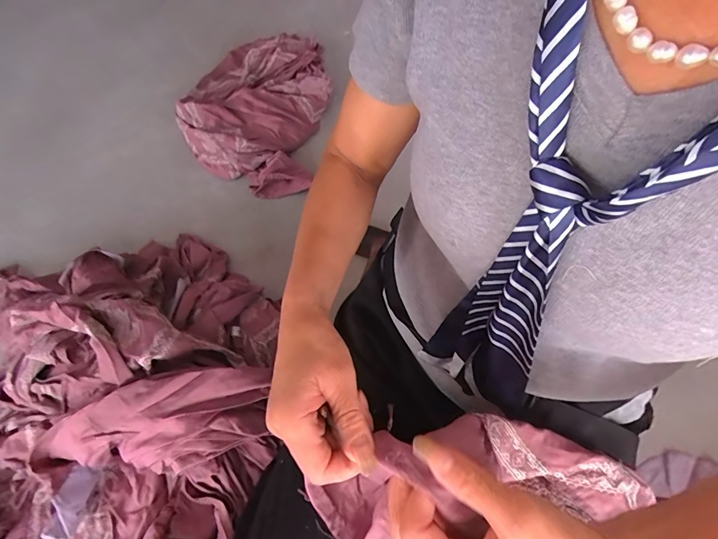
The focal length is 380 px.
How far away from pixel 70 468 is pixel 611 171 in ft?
2.37

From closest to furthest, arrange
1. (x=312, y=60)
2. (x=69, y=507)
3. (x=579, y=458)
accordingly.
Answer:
(x=579, y=458) → (x=69, y=507) → (x=312, y=60)

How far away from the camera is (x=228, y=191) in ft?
3.17

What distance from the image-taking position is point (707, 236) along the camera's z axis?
16.5 centimetres

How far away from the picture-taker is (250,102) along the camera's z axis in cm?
100.9

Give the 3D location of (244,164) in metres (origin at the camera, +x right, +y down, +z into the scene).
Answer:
(-0.289, -0.263, 0.962)

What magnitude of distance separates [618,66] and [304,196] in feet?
2.79

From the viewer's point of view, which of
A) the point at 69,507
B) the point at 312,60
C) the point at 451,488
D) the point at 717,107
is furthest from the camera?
the point at 312,60

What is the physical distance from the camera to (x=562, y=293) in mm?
222

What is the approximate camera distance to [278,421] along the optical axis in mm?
228

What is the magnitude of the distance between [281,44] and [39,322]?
3.098 feet

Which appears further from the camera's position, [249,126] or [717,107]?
[249,126]

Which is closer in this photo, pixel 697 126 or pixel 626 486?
pixel 697 126

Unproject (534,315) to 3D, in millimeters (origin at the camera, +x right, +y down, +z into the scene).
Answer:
(109, 28, 239)

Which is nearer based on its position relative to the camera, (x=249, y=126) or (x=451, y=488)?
(x=451, y=488)

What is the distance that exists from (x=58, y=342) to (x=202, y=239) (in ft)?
1.23

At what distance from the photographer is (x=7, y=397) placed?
629 millimetres

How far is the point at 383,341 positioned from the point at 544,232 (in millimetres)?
271

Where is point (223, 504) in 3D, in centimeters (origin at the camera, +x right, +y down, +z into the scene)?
(-17.7, 30.6, 49.8)

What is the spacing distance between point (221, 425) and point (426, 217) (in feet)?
1.34

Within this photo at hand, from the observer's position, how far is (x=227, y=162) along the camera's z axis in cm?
98.2

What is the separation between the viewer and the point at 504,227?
223 millimetres

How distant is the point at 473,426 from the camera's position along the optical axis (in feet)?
0.96
